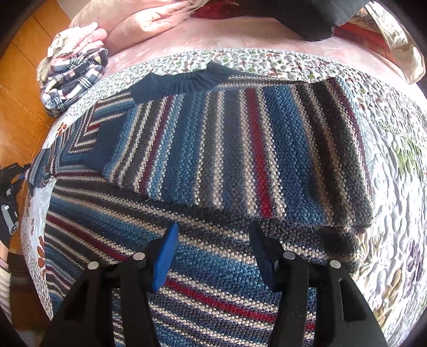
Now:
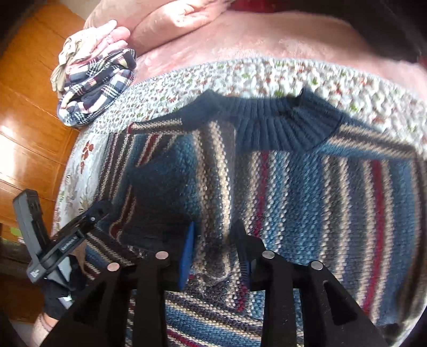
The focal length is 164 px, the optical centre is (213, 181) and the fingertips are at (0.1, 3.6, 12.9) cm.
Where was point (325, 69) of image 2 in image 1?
[238, 51]
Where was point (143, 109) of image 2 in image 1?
[108, 92]
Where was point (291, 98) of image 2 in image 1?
[202, 70]
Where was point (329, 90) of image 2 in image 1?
[235, 63]
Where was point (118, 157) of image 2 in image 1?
[85, 127]
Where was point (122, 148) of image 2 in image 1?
[88, 120]
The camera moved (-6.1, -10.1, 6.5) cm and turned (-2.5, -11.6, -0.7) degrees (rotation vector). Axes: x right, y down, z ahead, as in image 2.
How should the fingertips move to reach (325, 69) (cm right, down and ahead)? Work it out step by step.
In image 1: (238, 51)
Lens distortion: too large to triangulate
Estimated depth ≈ 15.2 cm
Right of the camera ≈ 16.2 cm
Down from the camera ≈ -16.3 cm
From the fingertips = (right, down, depth) - fingertips = (16.2, -16.3, 15.2) - (0.1, 3.6, 12.9) = (16.1, -19.9, 2.3) cm
Between the fingers? no
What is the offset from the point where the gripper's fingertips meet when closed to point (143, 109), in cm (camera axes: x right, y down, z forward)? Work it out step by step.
In image 1: (108, 92)
Lens distortion: too large to triangulate
Estimated depth ≈ 27.4 cm
Right of the camera ≈ -13.7 cm
Down from the camera ≈ -14.1 cm
From the fingertips = (right, down, depth) - fingertips = (-13.7, -14.1, 27.4) - (0.1, 3.6, 12.9) = (-13.8, -17.7, 14.5) cm
Between the fingers? no
